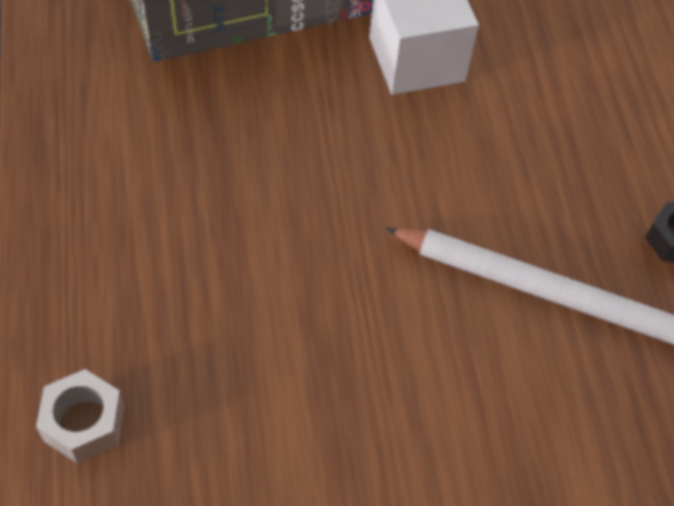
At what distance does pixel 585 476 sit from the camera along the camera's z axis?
26.4cm

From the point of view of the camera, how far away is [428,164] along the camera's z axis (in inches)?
12.47

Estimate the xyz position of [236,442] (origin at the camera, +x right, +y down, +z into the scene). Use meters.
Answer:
(-0.027, 0.050, 0.265)

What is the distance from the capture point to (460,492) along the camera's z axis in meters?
0.260

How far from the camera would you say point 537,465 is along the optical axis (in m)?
0.265

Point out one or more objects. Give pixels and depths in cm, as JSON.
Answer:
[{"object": "nut", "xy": [71, 396], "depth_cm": 26.3}, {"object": "pen", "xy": [612, 308], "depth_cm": 28.4}]

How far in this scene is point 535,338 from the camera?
286 mm

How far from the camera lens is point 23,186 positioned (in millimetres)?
305

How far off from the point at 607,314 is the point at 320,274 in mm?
82

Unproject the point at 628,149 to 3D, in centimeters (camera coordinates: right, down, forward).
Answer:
(9.3, -3.3, 32.4)

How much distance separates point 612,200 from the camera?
1.026 ft

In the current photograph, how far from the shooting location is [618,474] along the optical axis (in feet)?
0.870

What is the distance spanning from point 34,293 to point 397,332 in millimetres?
103
